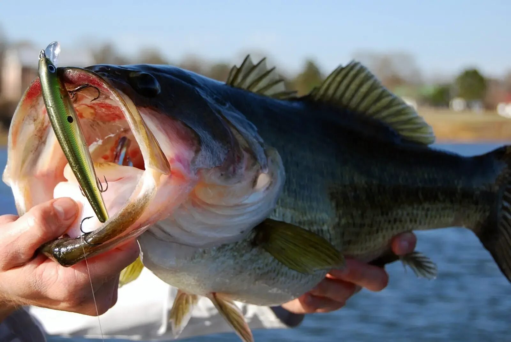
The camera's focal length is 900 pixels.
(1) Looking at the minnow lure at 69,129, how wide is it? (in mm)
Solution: 17 millimeters.
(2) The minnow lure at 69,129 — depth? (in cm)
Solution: 56.8 centimeters.
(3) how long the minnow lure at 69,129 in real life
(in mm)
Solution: 115 millimeters.
